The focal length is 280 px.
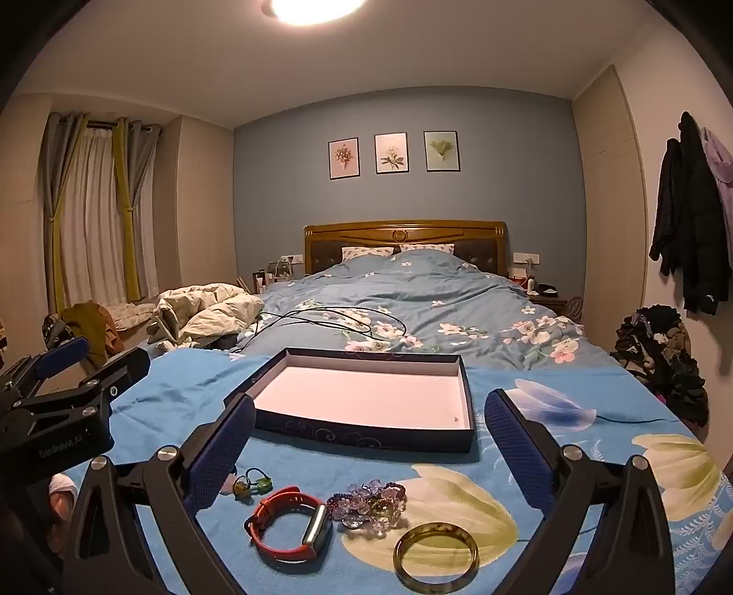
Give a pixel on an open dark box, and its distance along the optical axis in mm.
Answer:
[367, 440], 275 mm

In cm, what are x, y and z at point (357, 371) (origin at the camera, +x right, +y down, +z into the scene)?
(-1.8, 8.9, 45.1)

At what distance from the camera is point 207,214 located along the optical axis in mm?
2387

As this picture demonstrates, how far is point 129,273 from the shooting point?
6.099 feet

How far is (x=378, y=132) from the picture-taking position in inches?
86.08

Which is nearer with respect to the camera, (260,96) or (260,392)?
(260,392)

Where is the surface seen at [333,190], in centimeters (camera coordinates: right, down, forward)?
(-32.2, -119.7, 244.7)

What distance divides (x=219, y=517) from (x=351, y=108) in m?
2.960

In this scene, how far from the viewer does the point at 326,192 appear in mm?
2471

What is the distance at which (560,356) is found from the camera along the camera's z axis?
63.8 cm

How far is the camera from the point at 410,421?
322 millimetres

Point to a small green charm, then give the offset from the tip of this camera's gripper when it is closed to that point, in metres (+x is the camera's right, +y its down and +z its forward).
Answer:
(254,482), offset (-0.112, 0.124, 0.095)

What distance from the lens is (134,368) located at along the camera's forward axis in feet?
0.396

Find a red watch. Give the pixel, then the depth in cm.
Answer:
[289,531], 17.2 cm

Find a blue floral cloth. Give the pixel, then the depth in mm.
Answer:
[321, 462], 258 mm

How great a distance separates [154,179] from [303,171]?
1591 mm

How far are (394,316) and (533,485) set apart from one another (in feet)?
3.403

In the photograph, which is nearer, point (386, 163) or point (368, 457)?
point (368, 457)

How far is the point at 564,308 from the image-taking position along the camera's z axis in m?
1.919

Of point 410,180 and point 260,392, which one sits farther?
point 410,180

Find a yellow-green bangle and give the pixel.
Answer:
[435,561]

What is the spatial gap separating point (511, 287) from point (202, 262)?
265.4 centimetres
